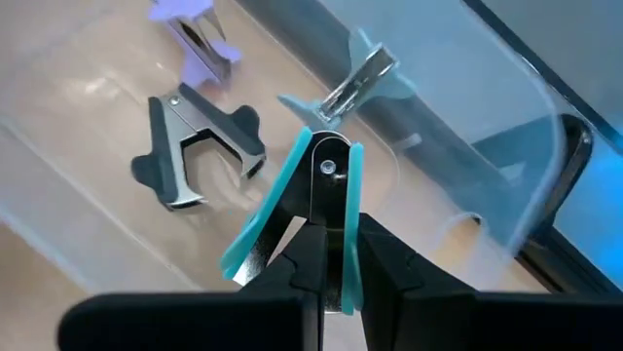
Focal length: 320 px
Quick one: depth of the teal staple remover seen at (311, 211)? A rough figure will do. Write numbers in words.
Ninety-eight millimetres.

What's the depth to the point at (127, 175)? A rough figure will do. Write numbers in words.
One hundred forty-four millimetres.

Which is closer to where the photo was taken from, the point at (446, 76) or the point at (217, 247)?
The point at (217, 247).

